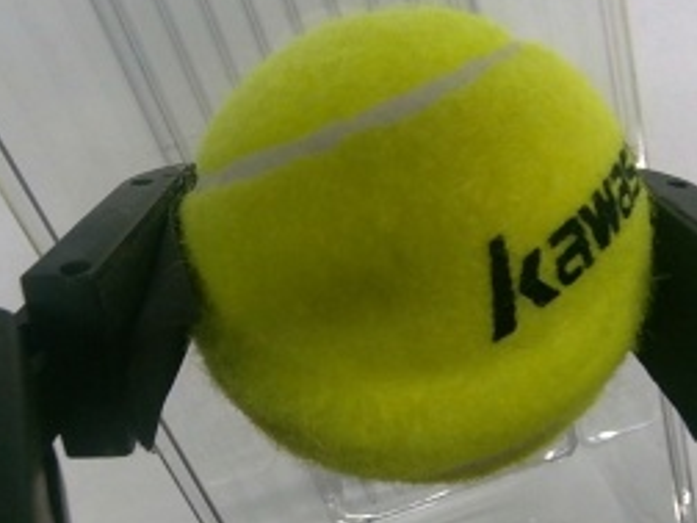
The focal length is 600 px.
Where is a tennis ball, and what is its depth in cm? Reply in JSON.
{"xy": [413, 208], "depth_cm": 7.3}
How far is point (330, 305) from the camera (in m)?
0.077
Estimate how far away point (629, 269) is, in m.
0.084
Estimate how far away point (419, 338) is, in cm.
7.6
